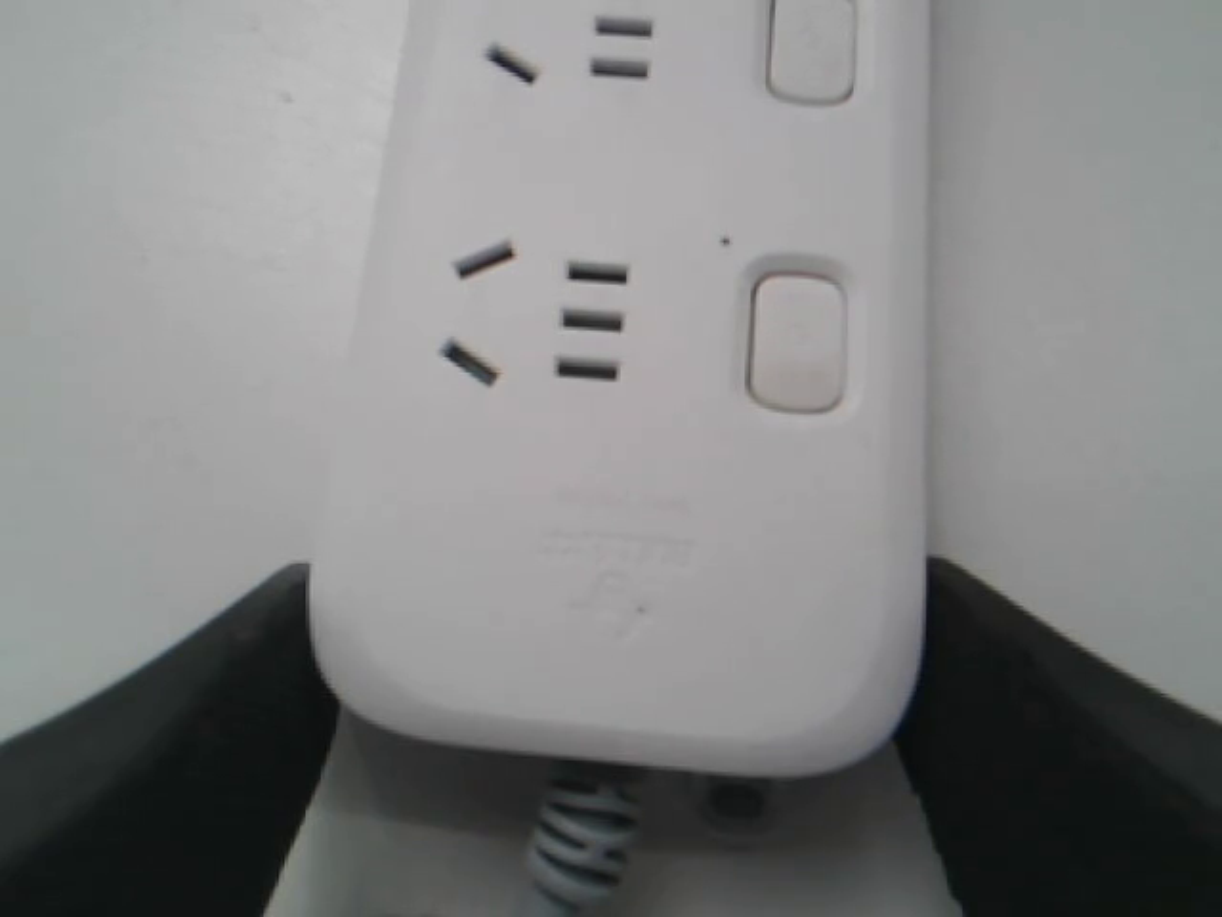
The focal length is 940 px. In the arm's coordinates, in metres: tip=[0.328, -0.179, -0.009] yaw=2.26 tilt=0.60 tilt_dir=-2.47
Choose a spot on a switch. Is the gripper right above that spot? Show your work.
Switch: pixel (795, 373)
Where the gripper would land: (620, 666)
Offset right in the image ≈ 0.020 m
Offset up in the image ≈ 0.034 m
Image right, in the arm's axes = (cos(yaw), sin(yaw)) = (cos(2.26), sin(2.26)) = (-0.636, 0.772)
Image up, in the arm's axes = (-sin(yaw), cos(yaw)) = (-0.772, -0.636)
Move = offset right × image right + offset up × image up = 0.020 × (-0.636, 0.772) + 0.034 × (-0.772, -0.636) = (-0.039, -0.006) m
Target = tip + move = (0.328, -0.179) + (-0.039, -0.006) = (0.289, -0.185) m
Distance to move = √((-0.039)² + (-0.006)²) = 0.039 m
Lined up (within 0.02 m)? 0.039 ≥ 0.02, so no
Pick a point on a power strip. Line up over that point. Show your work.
Power strip: pixel (625, 511)
Where the gripper would land: (620, 666)
Offset right in the image ≈ 0.000 m
Offset up in the image ≈ 0.017 m
Image right, in the arm's axes = (cos(yaw), sin(yaw)) = (cos(2.26), sin(2.26)) = (-0.636, 0.772)
Image up, in the arm's axes = (-sin(yaw), cos(yaw)) = (-0.772, -0.636)
Move = offset right × image right + offset up × image up = 0.000 × (-0.636, 0.772) + 0.017 × (-0.772, -0.636) = (-0.013, -0.011) m
Target = tip + move = (0.328, -0.179) + (-0.013, -0.011) = (0.315, -0.190) m
Distance to move = √((-0.013)² + (-0.011)²) = 0.017 m
Lined up to begin with (within 0.02 m)? 0.017 < 0.02, so yes
